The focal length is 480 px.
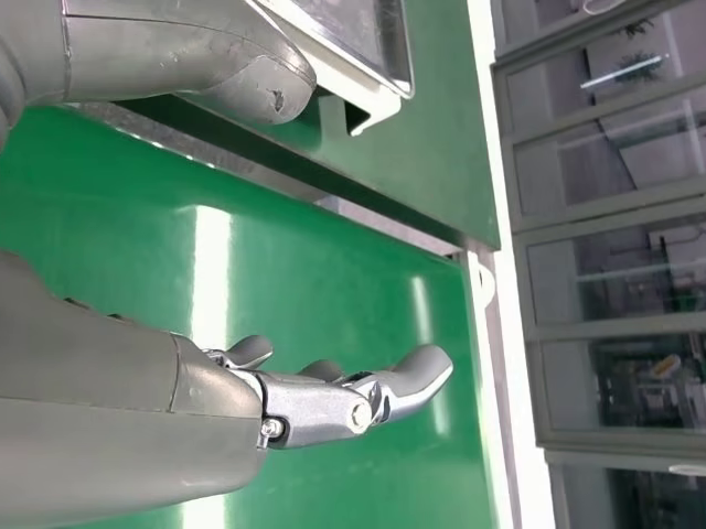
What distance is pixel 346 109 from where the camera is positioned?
1.447ft

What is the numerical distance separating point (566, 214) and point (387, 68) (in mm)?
2442

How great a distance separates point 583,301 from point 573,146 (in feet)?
2.694

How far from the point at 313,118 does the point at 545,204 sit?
2.470 m

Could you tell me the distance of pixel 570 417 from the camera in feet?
7.983

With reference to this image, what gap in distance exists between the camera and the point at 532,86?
8.940 feet

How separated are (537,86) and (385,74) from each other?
8.927 ft

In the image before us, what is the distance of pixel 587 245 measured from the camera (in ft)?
8.170

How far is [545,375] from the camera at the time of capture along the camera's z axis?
2504 mm

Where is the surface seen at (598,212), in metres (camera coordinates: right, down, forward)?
(1.225, -0.263, 2.473)

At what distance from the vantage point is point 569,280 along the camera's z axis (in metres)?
2.511

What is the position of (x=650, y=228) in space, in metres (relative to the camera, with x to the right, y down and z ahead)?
(1.418, -0.171, 2.375)

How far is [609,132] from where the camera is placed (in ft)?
8.288

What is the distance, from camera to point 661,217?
2.338m

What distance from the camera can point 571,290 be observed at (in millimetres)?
2503

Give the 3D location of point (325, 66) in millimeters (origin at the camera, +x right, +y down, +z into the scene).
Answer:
(-18, -130, 313)
